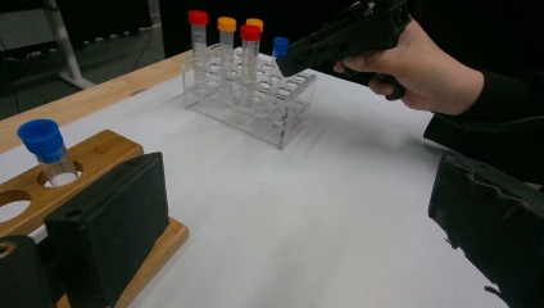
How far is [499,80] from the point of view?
0.965 ft

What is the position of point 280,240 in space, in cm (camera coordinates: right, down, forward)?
(0.7, 7.6, 24.6)

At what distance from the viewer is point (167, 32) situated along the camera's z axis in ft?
4.562

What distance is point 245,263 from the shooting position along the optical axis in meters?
0.226

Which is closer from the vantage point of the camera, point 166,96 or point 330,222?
point 330,222

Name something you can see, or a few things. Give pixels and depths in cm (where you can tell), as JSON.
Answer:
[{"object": "clear rack", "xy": [257, 105]}, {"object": "single blue-capped tube", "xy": [46, 146], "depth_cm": 13.8}]

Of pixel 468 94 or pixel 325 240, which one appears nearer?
pixel 325 240

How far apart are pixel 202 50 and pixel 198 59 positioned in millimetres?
12

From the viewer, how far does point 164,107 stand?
0.389 m

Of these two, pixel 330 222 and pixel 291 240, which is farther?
pixel 330 222

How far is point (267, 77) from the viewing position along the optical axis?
341 mm

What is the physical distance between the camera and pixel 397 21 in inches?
10.49

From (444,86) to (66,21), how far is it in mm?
2337

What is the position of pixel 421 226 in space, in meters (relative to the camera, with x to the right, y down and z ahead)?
(0.149, 0.072, 0.277)

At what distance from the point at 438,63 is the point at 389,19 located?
0.077 m

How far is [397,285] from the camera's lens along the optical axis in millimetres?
226

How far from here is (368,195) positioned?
302 millimetres

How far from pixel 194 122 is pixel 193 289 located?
221 mm
